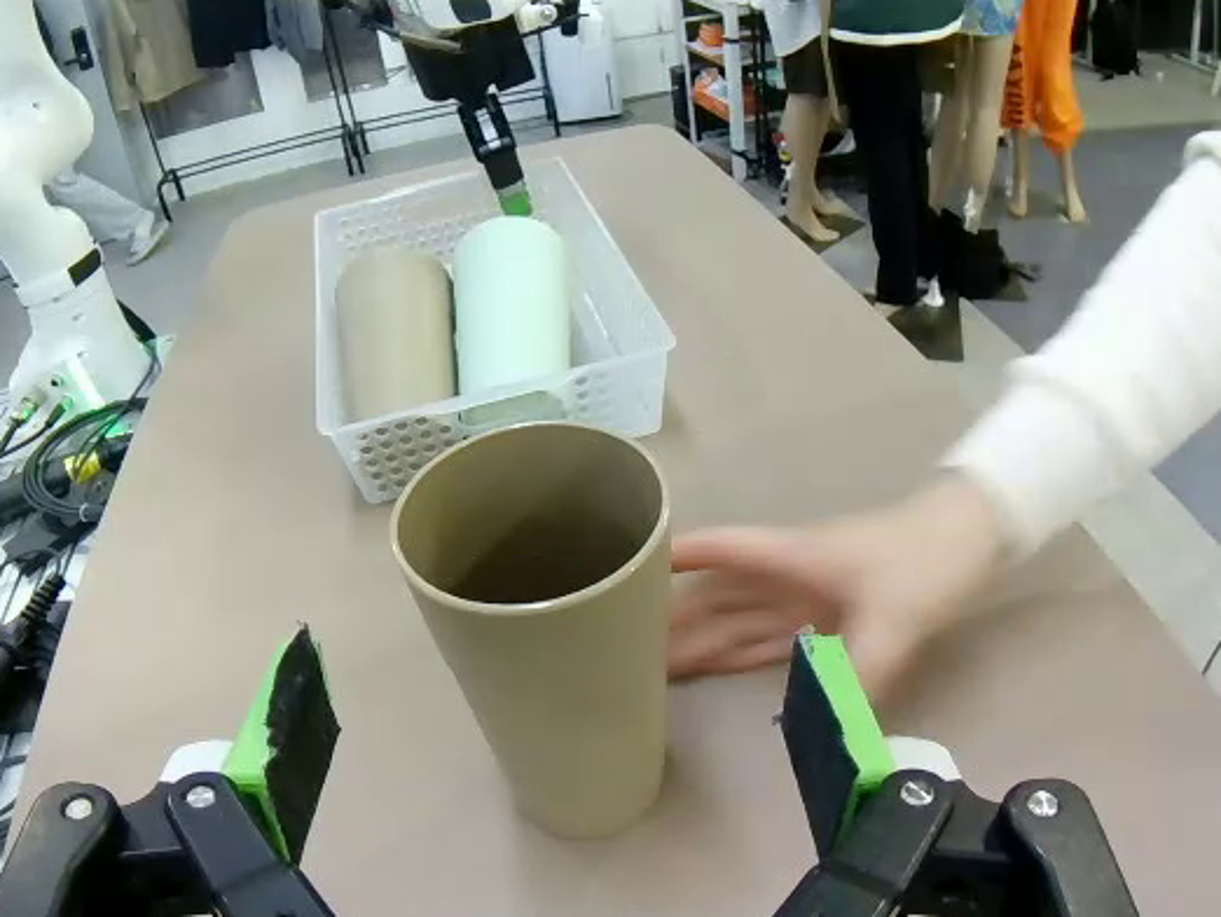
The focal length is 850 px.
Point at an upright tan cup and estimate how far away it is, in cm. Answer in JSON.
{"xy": [539, 621], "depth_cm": 22.5}
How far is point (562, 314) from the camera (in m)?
0.549
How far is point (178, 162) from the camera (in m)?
3.782
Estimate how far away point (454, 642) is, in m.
0.244
